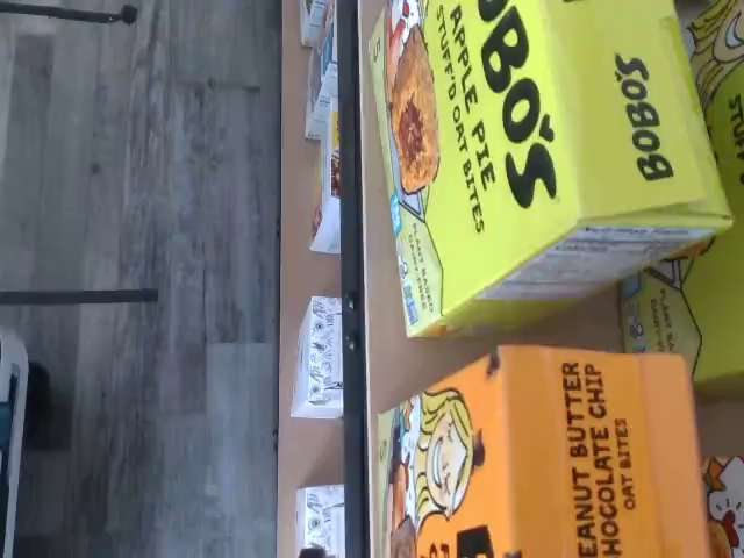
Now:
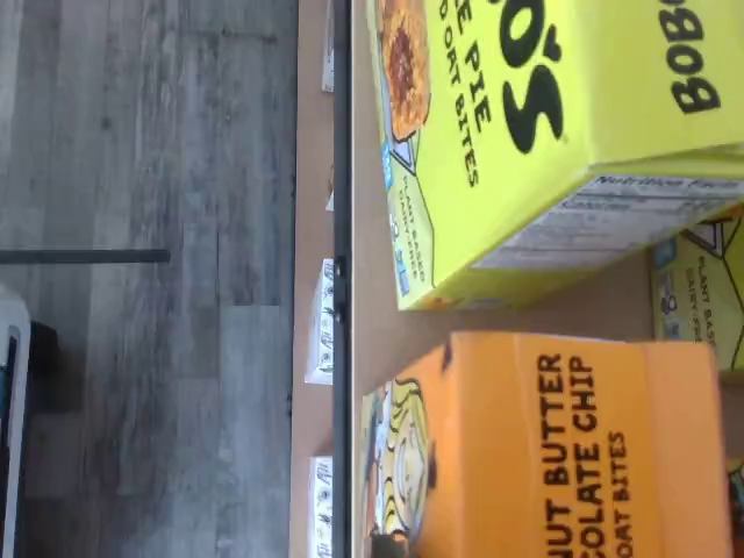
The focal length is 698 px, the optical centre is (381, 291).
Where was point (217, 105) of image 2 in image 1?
[204, 150]
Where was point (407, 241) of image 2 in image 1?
[416, 277]
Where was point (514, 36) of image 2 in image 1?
[515, 119]
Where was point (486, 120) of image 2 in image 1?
[491, 181]
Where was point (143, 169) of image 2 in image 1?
[131, 212]
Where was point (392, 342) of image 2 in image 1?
[402, 365]
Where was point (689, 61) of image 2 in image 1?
[650, 141]
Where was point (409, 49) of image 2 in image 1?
[419, 120]
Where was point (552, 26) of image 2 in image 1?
[546, 115]
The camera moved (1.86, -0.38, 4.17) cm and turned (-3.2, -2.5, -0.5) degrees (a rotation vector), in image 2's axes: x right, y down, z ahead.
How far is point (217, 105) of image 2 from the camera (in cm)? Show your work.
Same point in image 1: (204, 150)
Lens distortion: small
With the camera's turn undone = (204, 150) rotated by (3.2, 2.5, 0.5) degrees = (235, 109)
Parallax in x = 235 - 217 = 18 px
Pixels from centre = 235 - 381 = -146 px
Depth = (focal length * move right - pixels from centre * move ahead) / parallax = (698 * 1.86 - (-146) * 4.17) / 18 = (1298.28 - (-608.82)) / 18 = 1907.1 / 18 = 105.9 cm
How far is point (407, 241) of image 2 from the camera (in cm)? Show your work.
Same point in image 1: (416, 277)
Lens distortion: small
With the camera's turn undone = (416, 277) rotated by (3.2, 2.5, 0.5) degrees = (447, 238)
Parallax in x = 447 - 407 = 40 px
Pixels from centre = 447 - 381 = 66 px
Depth = (focal length * move right - pixels from centre * move ahead) / parallax = (698 * 1.86 - 66 * 4.17) / 40 = (1298.28 - 275.22) / 40 = 1023.06 / 40 = 25.6 cm
